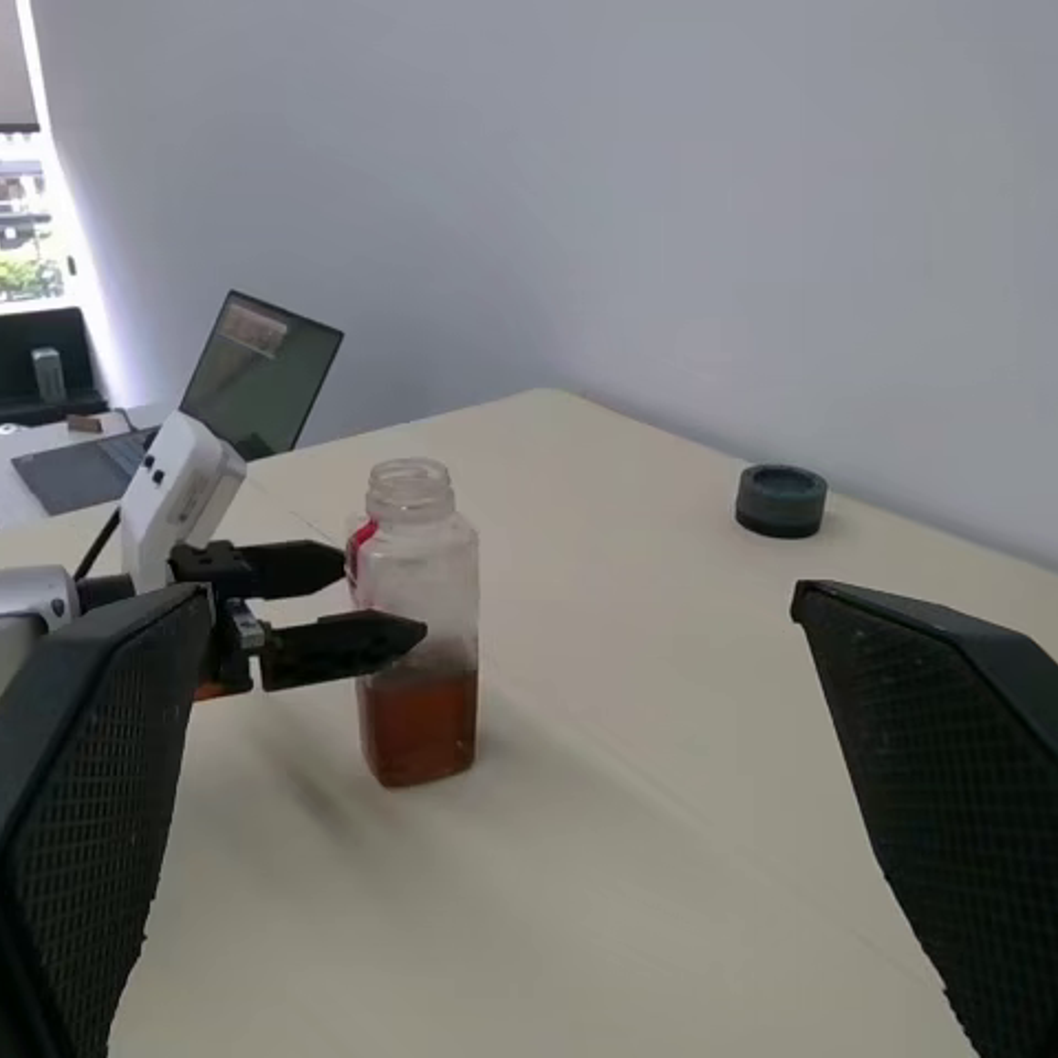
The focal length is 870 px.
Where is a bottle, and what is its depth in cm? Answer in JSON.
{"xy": [411, 552], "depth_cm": 35.7}
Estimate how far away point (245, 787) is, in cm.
41.2
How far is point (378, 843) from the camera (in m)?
0.383
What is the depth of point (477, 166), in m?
0.861
